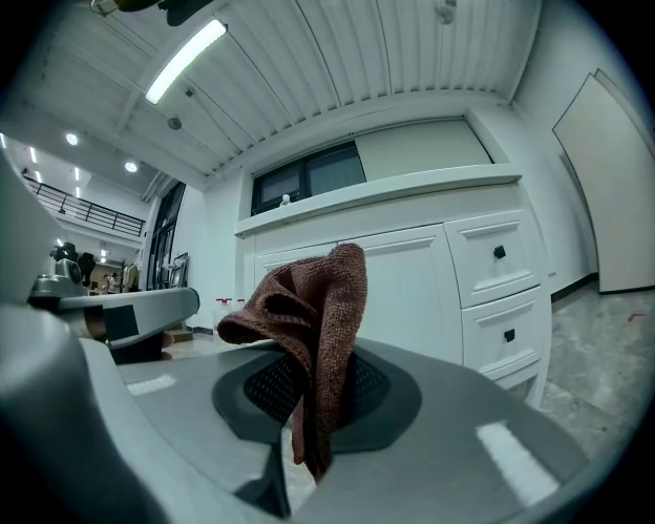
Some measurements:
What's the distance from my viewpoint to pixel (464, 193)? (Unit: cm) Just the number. 35.1
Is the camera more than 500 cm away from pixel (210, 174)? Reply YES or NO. NO.
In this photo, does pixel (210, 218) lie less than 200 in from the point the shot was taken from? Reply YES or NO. YES.
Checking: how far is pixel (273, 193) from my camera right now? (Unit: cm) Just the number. 231.4
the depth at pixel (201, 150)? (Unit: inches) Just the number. 74.7
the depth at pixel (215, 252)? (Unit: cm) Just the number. 212.6
